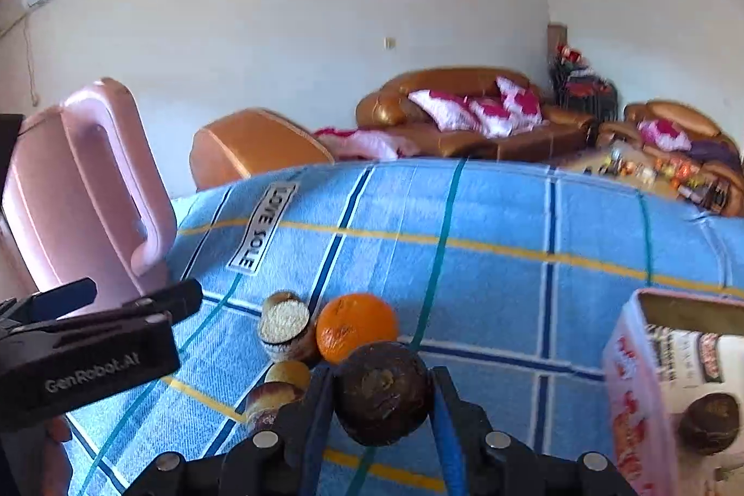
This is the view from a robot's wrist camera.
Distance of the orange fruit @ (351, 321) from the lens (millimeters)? 174 millimeters
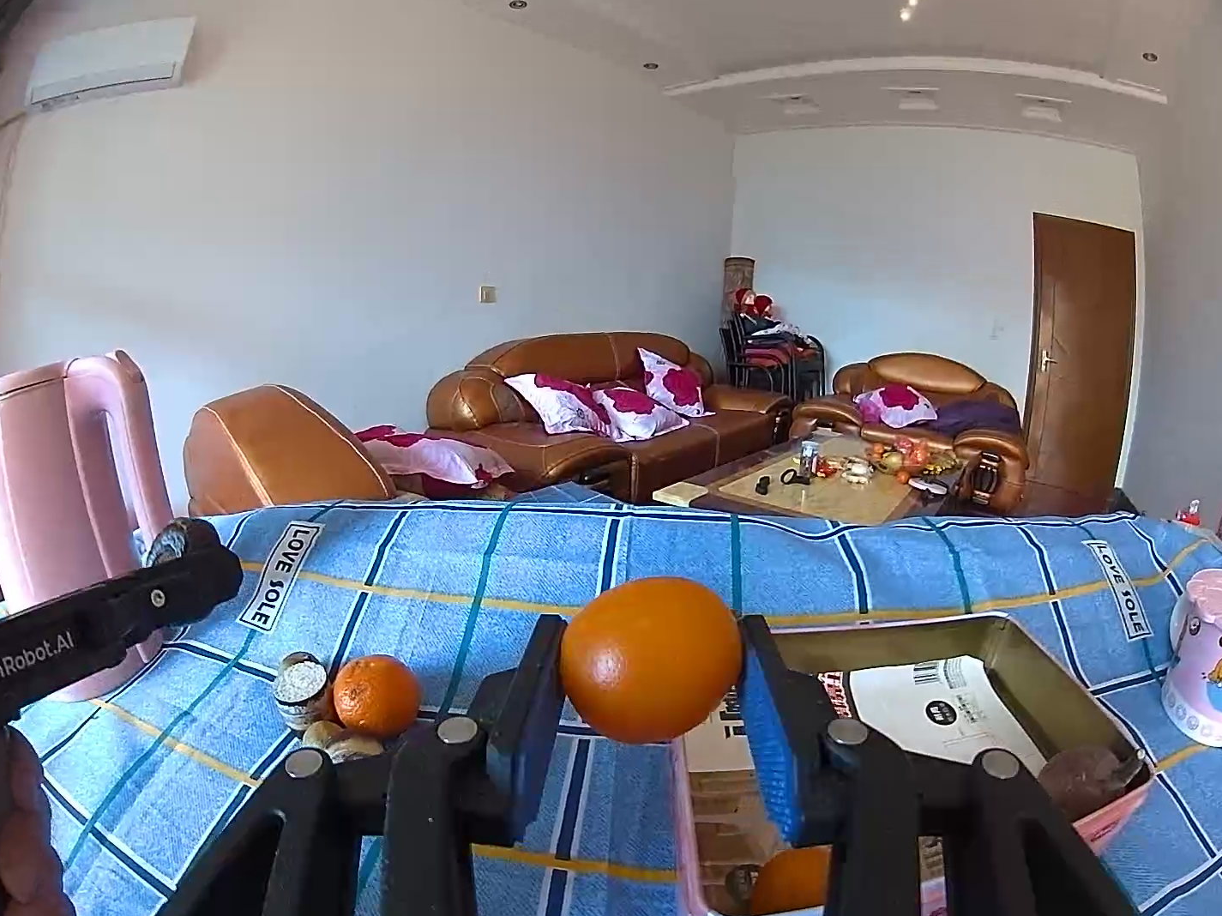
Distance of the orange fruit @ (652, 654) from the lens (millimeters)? 101 millimeters
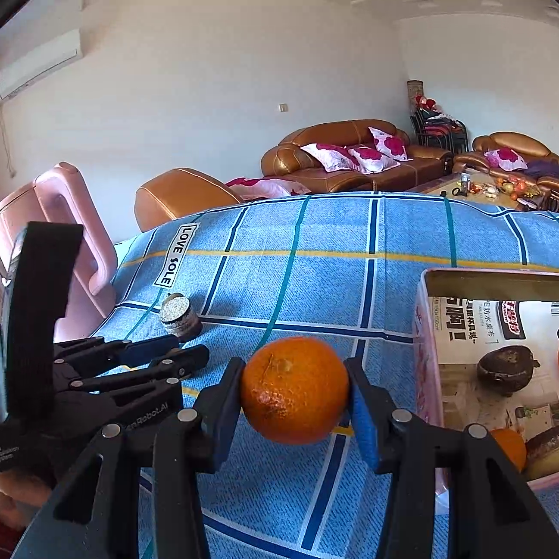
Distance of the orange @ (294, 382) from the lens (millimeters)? 95 millimeters
